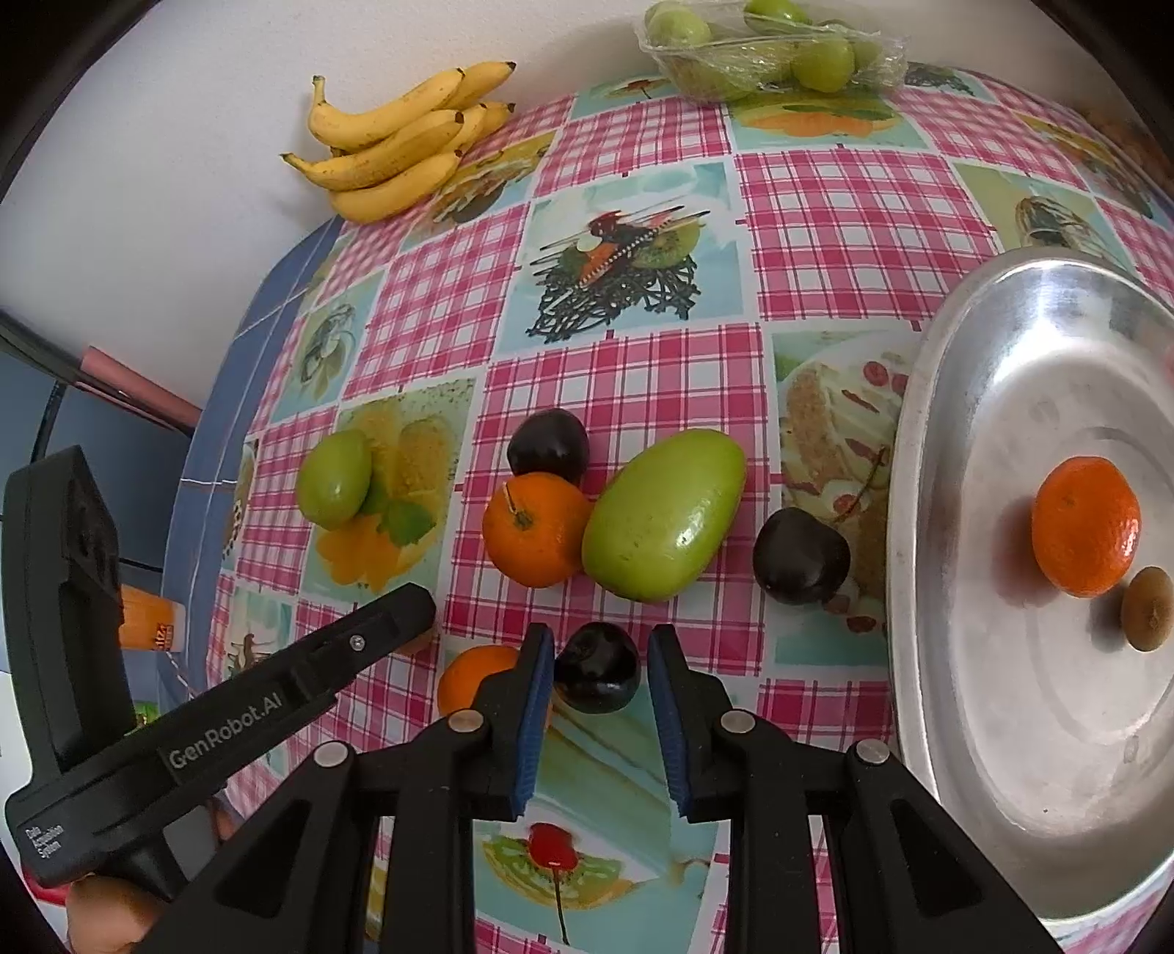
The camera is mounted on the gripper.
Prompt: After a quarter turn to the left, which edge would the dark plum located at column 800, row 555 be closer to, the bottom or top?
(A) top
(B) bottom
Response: (A) top

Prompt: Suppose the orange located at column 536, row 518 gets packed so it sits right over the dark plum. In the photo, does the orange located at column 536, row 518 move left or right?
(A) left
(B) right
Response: (B) right

